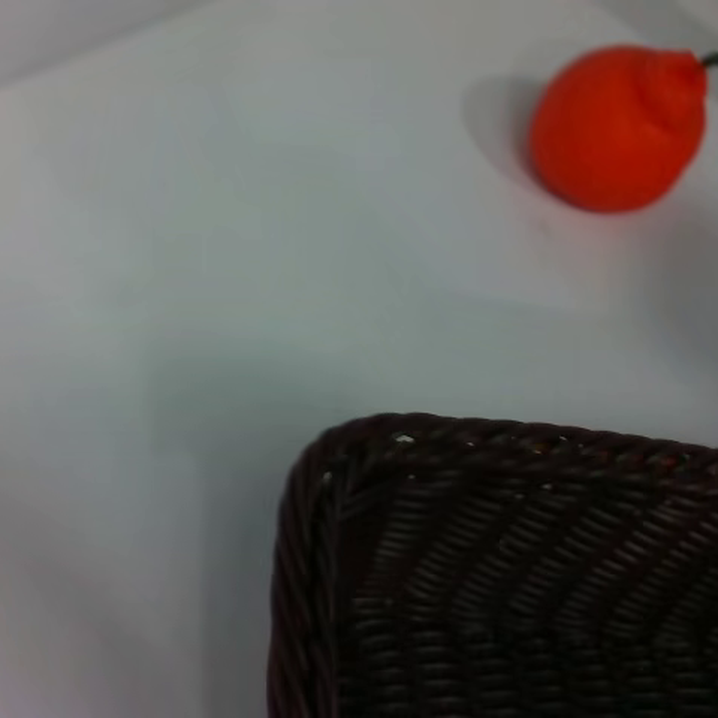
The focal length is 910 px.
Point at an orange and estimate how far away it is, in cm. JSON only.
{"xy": [617, 130], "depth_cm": 44.8}
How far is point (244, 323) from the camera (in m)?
0.418
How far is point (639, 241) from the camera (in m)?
0.491
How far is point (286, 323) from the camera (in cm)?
42.2
